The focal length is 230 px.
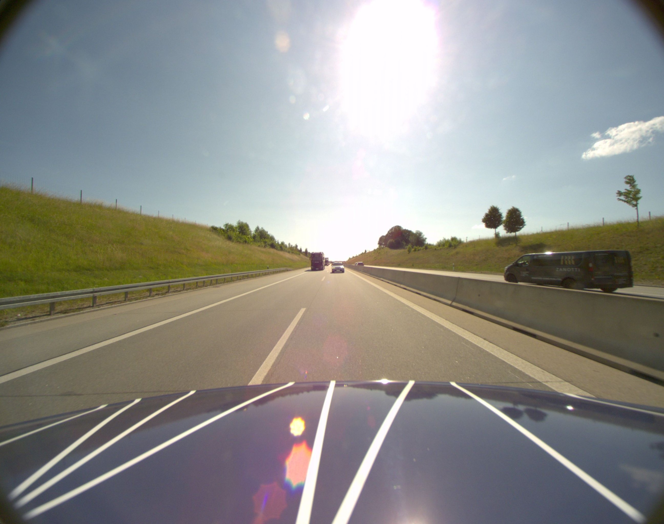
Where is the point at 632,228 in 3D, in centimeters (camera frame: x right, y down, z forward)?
(2701, -329, 2105)

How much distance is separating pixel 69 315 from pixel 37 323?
91 centimetres

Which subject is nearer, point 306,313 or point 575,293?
point 306,313

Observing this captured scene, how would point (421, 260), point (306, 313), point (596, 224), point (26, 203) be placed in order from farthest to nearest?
point (421, 260), point (596, 224), point (26, 203), point (306, 313)

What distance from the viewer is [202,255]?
25.8 m

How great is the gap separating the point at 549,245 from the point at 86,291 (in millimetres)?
39523

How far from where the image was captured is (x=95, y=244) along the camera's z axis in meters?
14.8

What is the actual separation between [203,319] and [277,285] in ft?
33.2

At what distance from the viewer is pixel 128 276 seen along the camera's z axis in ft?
44.5

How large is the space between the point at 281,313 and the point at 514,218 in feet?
122

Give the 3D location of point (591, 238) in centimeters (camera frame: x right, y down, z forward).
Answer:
(2620, -267, 2362)

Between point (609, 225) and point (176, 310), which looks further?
point (609, 225)

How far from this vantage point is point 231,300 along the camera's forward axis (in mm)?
10851

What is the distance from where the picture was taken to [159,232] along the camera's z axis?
25.8 m

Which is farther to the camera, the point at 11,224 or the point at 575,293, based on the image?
the point at 11,224

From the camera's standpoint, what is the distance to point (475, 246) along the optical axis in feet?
138

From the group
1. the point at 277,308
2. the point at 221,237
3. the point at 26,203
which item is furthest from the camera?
the point at 221,237

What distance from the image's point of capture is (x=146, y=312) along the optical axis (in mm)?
8700

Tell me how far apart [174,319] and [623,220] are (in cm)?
3950

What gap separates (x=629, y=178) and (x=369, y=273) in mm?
25002

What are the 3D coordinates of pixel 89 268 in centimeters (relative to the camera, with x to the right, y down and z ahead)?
(-1266, 18, 1210)

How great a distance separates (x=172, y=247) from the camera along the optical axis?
2340 cm

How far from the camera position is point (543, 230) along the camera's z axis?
33187 millimetres
